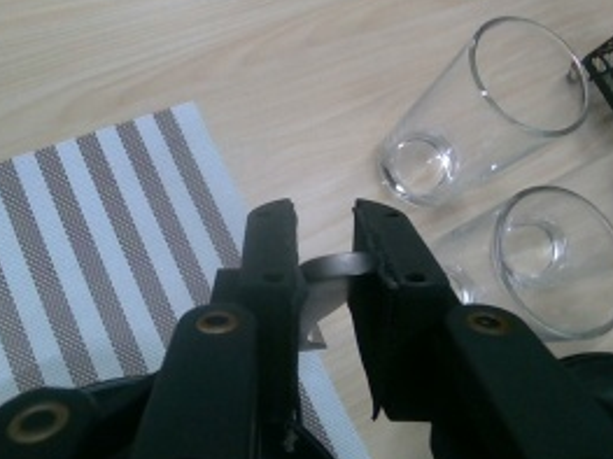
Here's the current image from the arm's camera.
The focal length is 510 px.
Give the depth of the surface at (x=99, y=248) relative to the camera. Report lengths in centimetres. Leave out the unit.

25.8

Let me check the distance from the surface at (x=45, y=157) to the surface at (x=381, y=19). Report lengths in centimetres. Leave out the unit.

24.4

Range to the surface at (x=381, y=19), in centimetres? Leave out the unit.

36.0

